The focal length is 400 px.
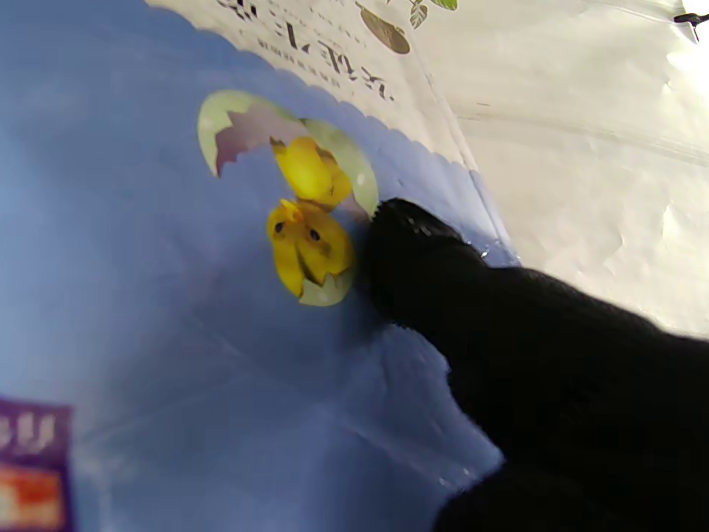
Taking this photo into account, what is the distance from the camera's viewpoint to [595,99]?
736 millimetres

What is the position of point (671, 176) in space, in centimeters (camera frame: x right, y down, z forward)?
(55.2, -15.5, 69.6)

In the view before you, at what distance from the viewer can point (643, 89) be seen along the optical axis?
2.472ft

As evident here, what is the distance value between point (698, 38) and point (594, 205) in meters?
0.57

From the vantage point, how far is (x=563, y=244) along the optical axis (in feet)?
2.02

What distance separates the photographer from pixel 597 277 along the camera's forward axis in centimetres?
62.2

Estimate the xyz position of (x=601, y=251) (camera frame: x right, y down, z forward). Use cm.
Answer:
(38.9, -2.3, 63.3)

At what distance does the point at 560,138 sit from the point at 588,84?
0.16 metres

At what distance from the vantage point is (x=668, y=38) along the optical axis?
2.680ft

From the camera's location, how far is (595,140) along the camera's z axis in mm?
696

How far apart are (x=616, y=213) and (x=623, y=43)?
0.41m

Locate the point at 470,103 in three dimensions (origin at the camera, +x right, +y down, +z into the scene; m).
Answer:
(0.204, -0.287, 0.711)

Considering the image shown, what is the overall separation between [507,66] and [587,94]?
0.505 feet

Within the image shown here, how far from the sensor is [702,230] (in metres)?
0.68

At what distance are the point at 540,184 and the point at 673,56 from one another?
0.47 metres

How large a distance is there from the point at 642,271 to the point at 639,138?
247 mm

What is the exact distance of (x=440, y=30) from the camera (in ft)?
2.58

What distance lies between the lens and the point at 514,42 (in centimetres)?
79.0
